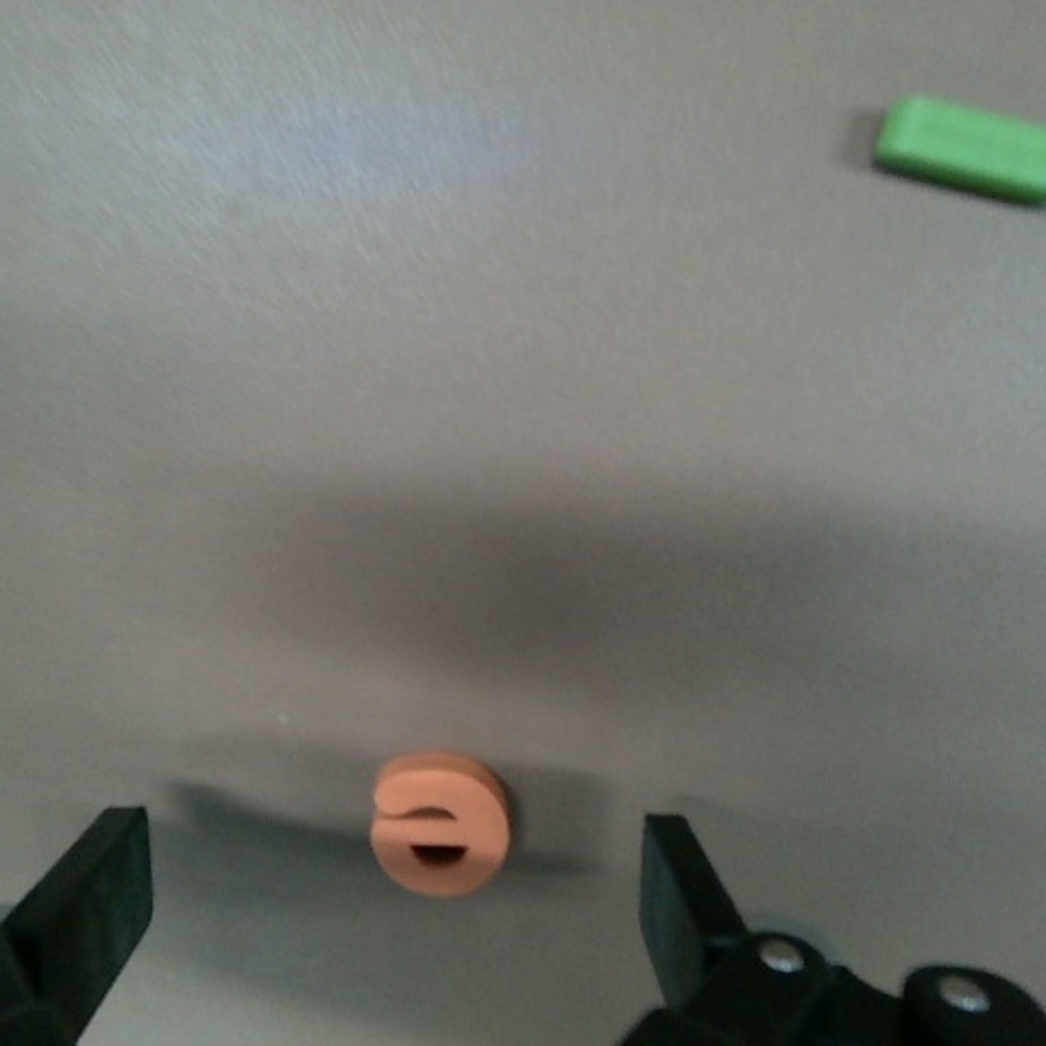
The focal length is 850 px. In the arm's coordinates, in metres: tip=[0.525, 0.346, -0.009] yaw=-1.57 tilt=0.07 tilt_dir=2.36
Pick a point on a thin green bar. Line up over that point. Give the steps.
Thin green bar: at (935, 140)
Going straight down, the gripper lands at: (403, 833)
Offset right in the image ≈ 0.085 m
Offset up in the image ≈ 0.122 m
Image right, in the arm's axes = (cos(yaw), sin(yaw)) = (cos(-1.57), sin(-1.57)) = (0.001, -1.000)
Image up, in the arm's axes = (-sin(yaw), cos(yaw)) = (1.000, 0.001)
Move = offset right · image right + offset up · image up = 0.085 · (0.001, -1.000) + 0.122 · (1.000, 0.001) = (0.122, -0.085) m
New position = tip + move = (0.525, 0.346) + (0.122, -0.085) = (0.647, 0.261) m
Length of the move = √(0.122² + (-0.085)²) = 0.149 m
Already lined up (within 0.02 m)? 0.149 ≥ 0.02, so no
